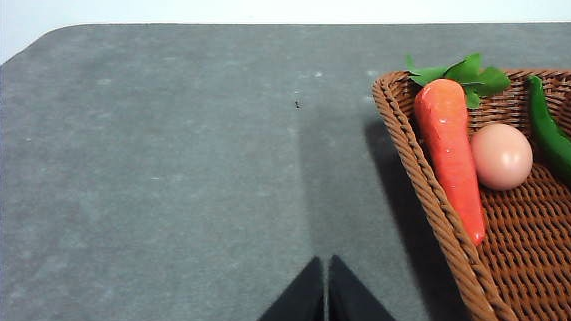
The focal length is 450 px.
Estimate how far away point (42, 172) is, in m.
0.361
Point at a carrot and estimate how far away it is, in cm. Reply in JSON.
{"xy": [440, 103], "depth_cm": 33.6}
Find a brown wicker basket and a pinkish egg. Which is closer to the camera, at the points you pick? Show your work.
Brown wicker basket: pixel (549, 286), depth: about 26.0 cm
Pinkish egg: pixel (502, 153), depth: about 31.6 cm
Compare the depths: 26.0 < 31.6
Closer to the camera: brown wicker basket
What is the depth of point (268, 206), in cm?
33.3
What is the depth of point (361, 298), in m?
0.096
